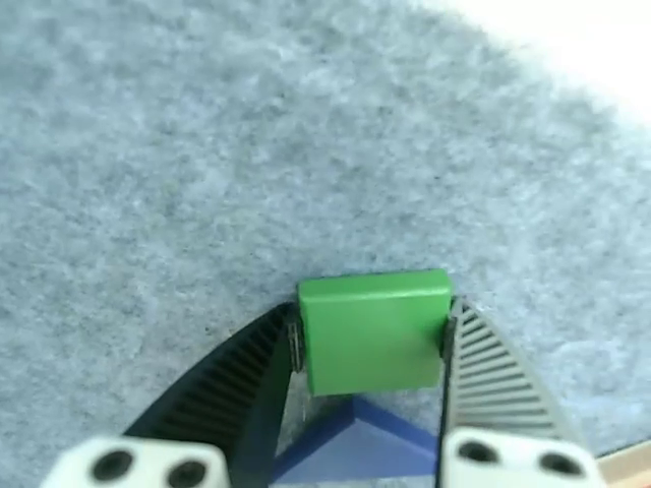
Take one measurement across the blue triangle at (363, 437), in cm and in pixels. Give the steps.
Physical size ≈ 4.6 cm
Endpoints: (295, 442), (428, 433)
Size in pixels = √((428 − 295)² + (442 − 433)²) = 133 px
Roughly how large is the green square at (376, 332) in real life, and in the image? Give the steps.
Physical size ≈ 3.5 cm
Endpoints: (306, 338), (442, 327)
Size in pixels = √((442 − 306)² + (338 − 327)²) = 136 px
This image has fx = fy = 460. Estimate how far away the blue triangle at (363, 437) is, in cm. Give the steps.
Depth = focal length × physical size ÷ size in pixels = 460 × 4.6 ÷ 133 = 15.9 cm
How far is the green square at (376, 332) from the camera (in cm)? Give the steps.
Depth = focal length × physical size ÷ size in pixels = 460 × 3.5 ÷ 136 = 11.8 cm
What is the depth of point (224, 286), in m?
0.12
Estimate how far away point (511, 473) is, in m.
0.07
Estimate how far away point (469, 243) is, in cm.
11.1
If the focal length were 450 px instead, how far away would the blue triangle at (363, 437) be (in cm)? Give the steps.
Depth = focal length × physical size ÷ size in pixels = 450 × 4.6 ÷ 133 = 15.6 cm
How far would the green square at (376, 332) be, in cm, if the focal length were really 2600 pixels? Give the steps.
Depth = focal length × physical size ÷ size in pixels = 2600 × 3.5 ÷ 136 = 66.9 cm
